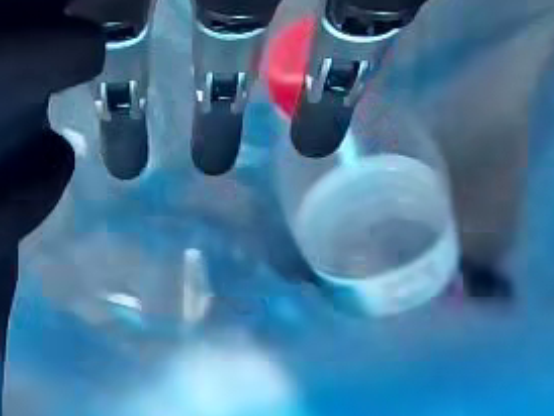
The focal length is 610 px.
The estimated depth of point column 91, row 59 from the camera is 7.2 centimeters.
Point column 375, row 31 appears at a camera distance of 12.0 centimeters.
The range from the camera to point column 43, row 33 is 6.3 centimeters.
Along the camera's viewing axis, point column 89, row 41 is 7.1 centimeters out.
The 3D distance between point column 43, row 33 and point column 91, row 59 comes to 0.9 centimeters.
